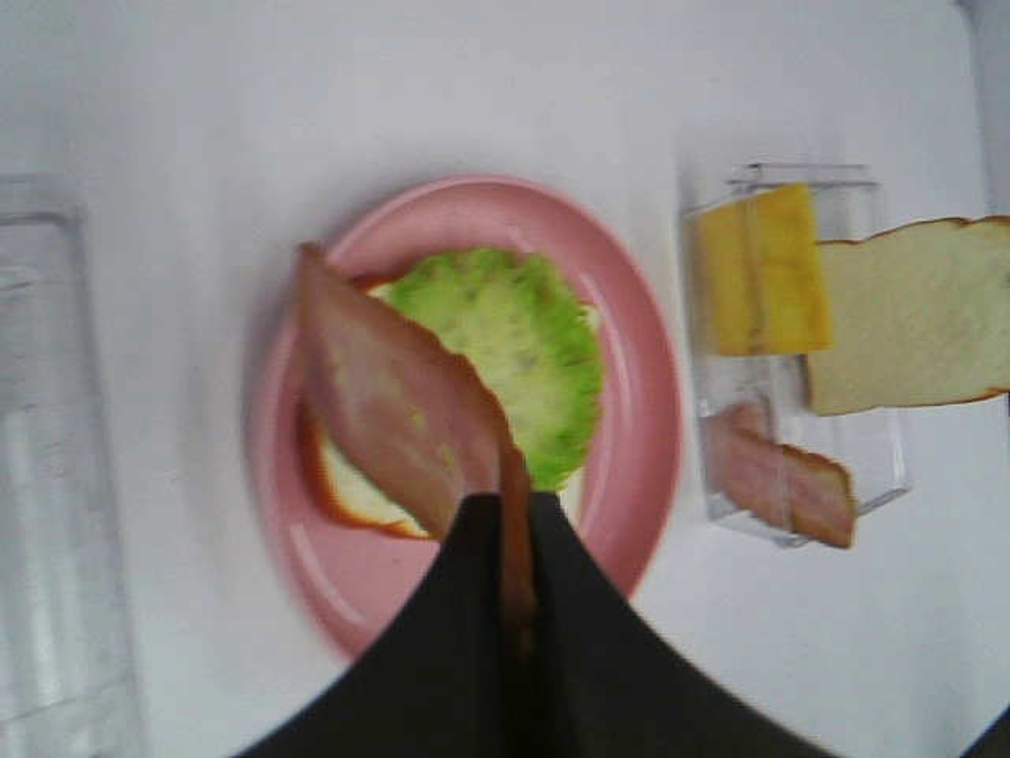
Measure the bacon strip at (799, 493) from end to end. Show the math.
Physical span ≈ 9.8 cm
Endpoints: (705, 424), (853, 532)
Span in pixels = sqrt((853 - 705)^2 + (532 - 424)^2) = 183 px
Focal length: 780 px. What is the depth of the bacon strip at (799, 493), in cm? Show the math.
Depth = focal length * physical span / span in pixels = 780 * 9.8 / 183 = 41.8 cm
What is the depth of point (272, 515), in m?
0.268
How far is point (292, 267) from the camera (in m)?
0.299
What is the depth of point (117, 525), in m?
0.259
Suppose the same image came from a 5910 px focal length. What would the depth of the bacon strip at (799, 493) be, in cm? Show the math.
Depth = focal length * physical span / span in pixels = 5910 * 9.8 / 183 = 316.5 cm
